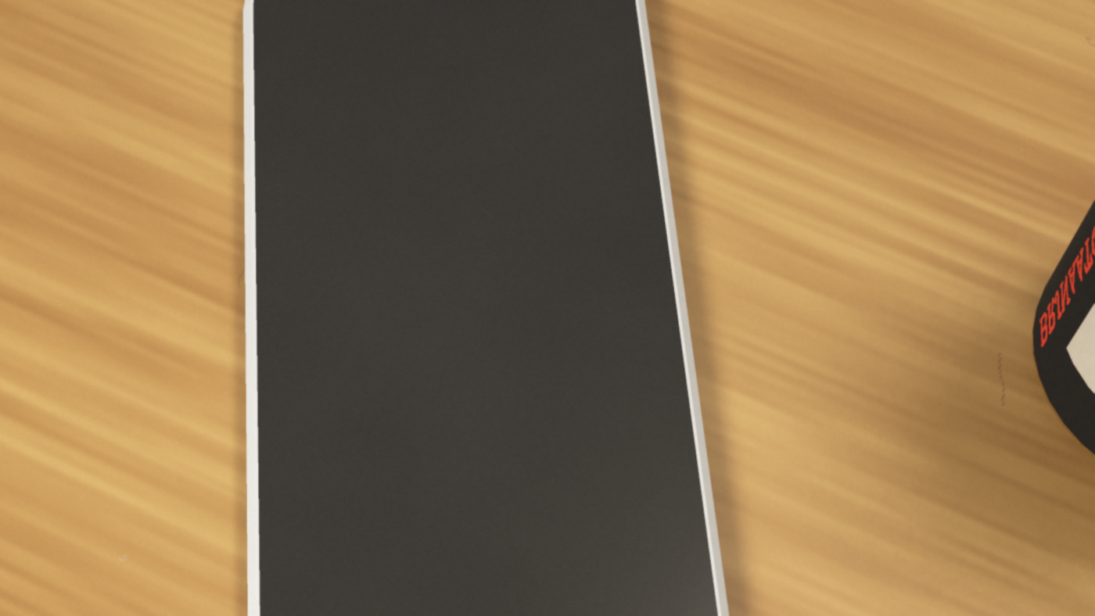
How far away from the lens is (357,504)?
0.296 meters

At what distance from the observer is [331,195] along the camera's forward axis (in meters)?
0.323

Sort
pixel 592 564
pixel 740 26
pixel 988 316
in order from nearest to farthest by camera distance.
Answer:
1. pixel 592 564
2. pixel 988 316
3. pixel 740 26

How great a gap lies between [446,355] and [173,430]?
1.90 inches

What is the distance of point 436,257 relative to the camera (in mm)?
318

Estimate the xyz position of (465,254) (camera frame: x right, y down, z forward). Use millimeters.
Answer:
(-14, -9, 318)

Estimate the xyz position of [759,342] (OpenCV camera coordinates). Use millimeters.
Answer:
(37, 6, 321)

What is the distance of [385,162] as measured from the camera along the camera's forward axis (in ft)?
1.072

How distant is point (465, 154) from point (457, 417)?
52 mm

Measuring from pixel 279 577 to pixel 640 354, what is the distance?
71 millimetres

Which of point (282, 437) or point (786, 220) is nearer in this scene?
point (282, 437)

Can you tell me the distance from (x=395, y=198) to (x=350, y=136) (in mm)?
16

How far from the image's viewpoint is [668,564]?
0.959 feet

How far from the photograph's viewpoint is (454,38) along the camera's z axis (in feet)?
1.116

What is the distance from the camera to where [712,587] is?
291 mm

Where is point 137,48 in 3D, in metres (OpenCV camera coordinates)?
(-0.078, -0.050, 0.347)

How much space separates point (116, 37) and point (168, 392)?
7.7cm

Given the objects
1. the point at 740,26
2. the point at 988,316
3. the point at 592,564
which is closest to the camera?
the point at 592,564

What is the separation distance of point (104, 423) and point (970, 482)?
148 mm

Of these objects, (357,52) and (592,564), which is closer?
(592,564)

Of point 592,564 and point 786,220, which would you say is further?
point 786,220

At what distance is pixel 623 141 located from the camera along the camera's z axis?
1.085ft

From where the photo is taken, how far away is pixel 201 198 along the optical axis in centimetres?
33.1
